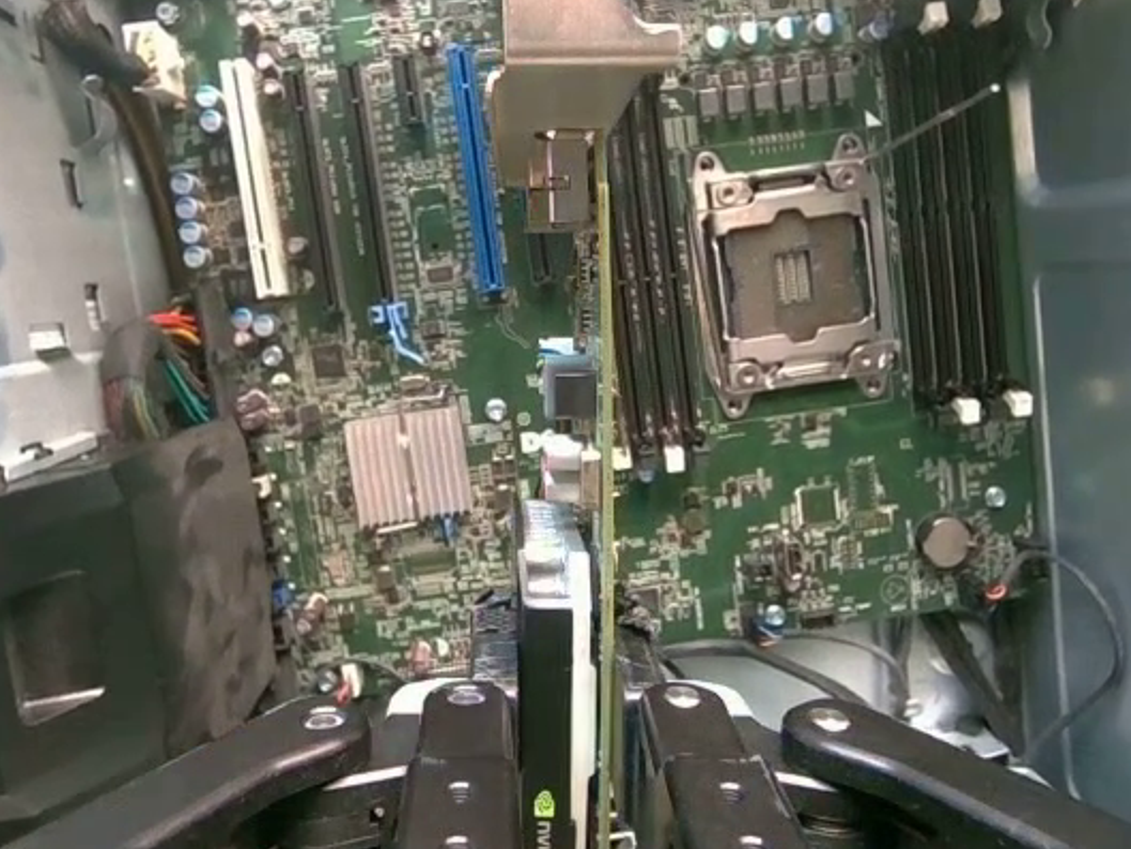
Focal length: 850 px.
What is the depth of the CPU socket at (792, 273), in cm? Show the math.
Actual size ≈ 8.3 cm
Opposite edges: (781, 169), (805, 384)
Apparent size = √((805 − 781)² + (384 − 169)²) = 216 px
Depth = focal length × actual size ÷ apparent size = 850 × 8.3 ÷ 216 = 32.7 cm
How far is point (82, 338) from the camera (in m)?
0.252
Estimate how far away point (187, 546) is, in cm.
24.4
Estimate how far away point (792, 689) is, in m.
0.348
